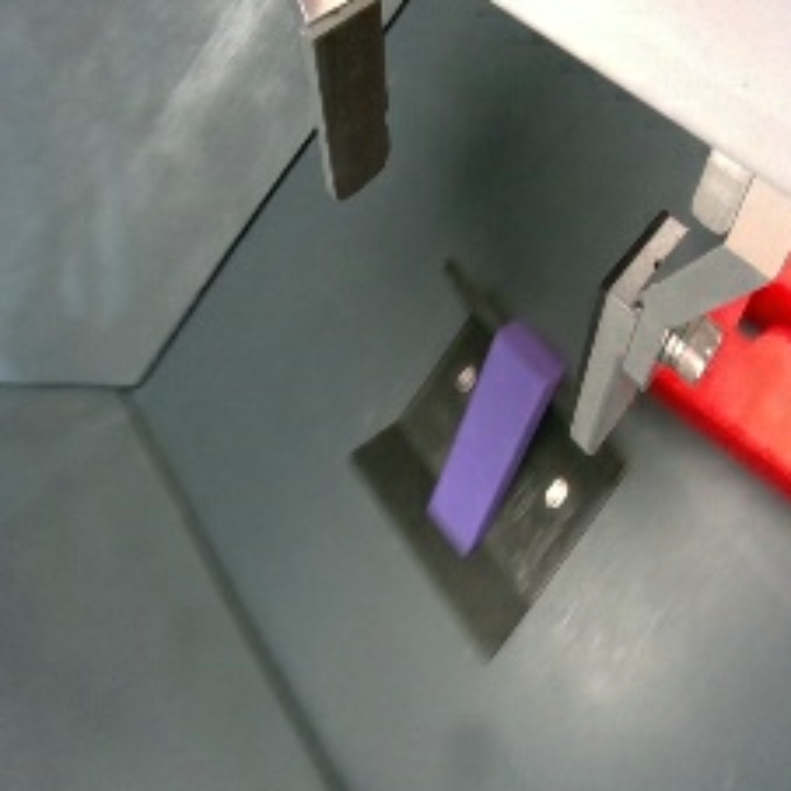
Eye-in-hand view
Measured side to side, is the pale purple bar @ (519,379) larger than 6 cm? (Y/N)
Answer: N
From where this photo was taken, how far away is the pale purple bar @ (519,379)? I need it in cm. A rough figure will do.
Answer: Approximately 26 cm.
